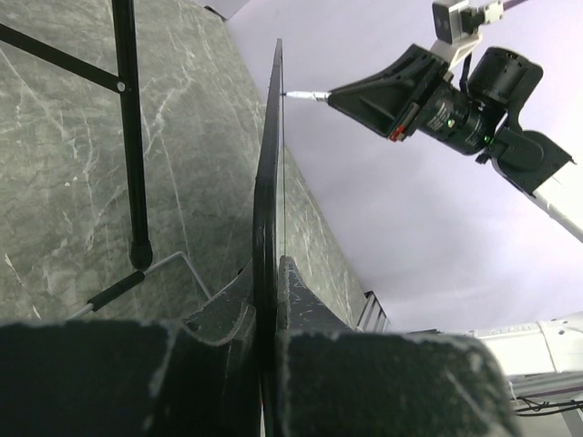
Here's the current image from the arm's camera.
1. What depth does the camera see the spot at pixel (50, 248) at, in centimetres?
approximately 26.9 centimetres
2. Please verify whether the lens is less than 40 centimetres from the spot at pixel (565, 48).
no
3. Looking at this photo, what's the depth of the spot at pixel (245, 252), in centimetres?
approximately 47.8 centimetres
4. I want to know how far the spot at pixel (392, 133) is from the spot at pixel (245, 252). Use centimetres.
approximately 23.8 centimetres
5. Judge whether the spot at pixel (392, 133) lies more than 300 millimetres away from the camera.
yes
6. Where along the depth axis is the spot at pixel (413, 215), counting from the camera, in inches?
approximately 29.5 inches
